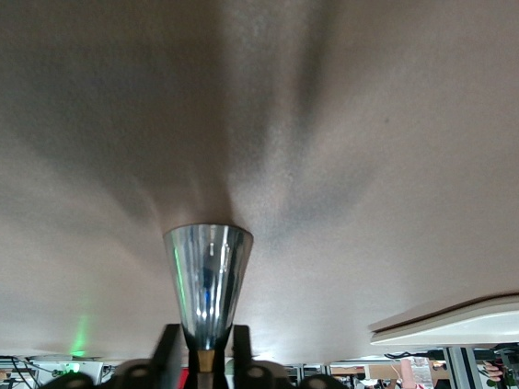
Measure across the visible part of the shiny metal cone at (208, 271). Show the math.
Actual size ≈ 5.0 cm
Edge pixels: (208, 224), (208, 350)
Apparent size = 350 − 224 = 126 px
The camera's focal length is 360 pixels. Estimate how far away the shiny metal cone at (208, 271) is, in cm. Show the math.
Depth = focal length × actual size ÷ apparent size = 360 × 5.0 ÷ 126 = 14.3 cm
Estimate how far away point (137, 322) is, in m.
0.392
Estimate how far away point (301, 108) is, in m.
0.084
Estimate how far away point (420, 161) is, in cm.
10.4
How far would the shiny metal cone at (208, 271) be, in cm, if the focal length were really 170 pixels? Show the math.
Depth = focal length × actual size ÷ apparent size = 170 × 5.0 ÷ 126 = 6.7 cm
